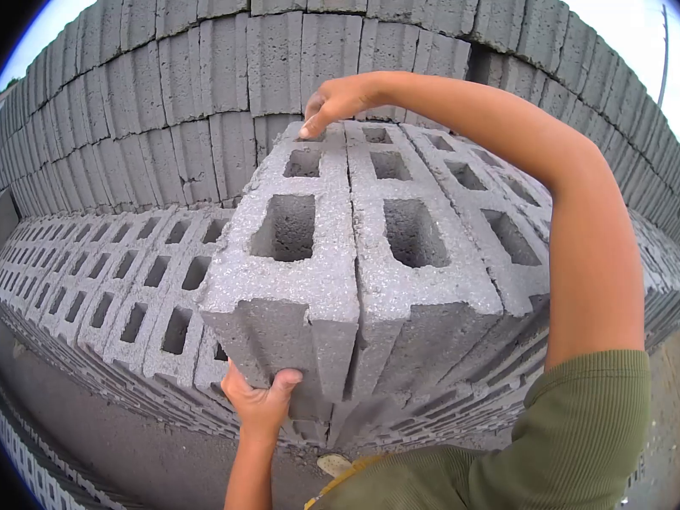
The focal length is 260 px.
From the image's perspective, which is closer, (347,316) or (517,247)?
(347,316)

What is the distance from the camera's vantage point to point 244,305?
0.146 meters

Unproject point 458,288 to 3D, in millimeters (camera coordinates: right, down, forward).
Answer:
(77, 22, 157)

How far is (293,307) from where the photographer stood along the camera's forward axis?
0.147 meters

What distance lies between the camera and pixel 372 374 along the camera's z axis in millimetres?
204

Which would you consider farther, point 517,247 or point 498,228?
point 498,228

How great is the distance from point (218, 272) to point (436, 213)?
0.180 meters

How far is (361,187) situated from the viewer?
0.240 m

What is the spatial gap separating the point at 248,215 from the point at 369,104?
0.168 m

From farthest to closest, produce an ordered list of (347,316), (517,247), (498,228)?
(498,228) → (517,247) → (347,316)

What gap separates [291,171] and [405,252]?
17.9 cm

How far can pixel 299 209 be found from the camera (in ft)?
0.777

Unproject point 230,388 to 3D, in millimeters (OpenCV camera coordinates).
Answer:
(-109, 128, 214)

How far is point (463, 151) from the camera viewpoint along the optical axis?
35.8cm

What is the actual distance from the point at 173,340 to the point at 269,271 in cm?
32.7

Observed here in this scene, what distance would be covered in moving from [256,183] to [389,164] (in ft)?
0.586

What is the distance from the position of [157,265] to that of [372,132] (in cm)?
47.8

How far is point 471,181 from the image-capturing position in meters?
0.311

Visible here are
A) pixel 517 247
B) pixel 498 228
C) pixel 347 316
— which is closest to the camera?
pixel 347 316

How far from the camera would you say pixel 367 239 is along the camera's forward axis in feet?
0.613

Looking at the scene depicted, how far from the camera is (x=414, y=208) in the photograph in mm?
239

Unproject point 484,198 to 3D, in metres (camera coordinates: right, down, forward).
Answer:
(0.156, -0.062, 0.249)
